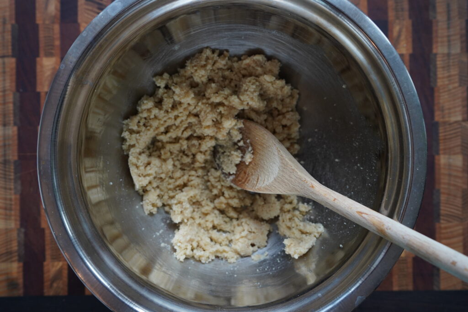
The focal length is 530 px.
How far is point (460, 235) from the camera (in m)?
0.500
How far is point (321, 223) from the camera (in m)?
0.464
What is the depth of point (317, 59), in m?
0.443
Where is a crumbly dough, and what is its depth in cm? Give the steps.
Pixel: (191, 162)
Edge pixels: (195, 55), (236, 259)
Apparent size = √((236 − 195)² + (259 − 55)²) = 208 px
Actual size ≈ 18.4 cm
Depth = focal length × actual size ÷ apparent size = 530 × 18.4 ÷ 208 = 46.9 cm
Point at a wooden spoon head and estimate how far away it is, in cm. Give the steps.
Pixel: (259, 161)
Edge pixels: (256, 192), (261, 126)
Apparent size = √((261 − 256)² + (192 − 126)²) = 66 px
Actual size ≈ 5.6 cm
Depth = focal length × actual size ÷ apparent size = 530 × 5.6 ÷ 66 = 45.0 cm
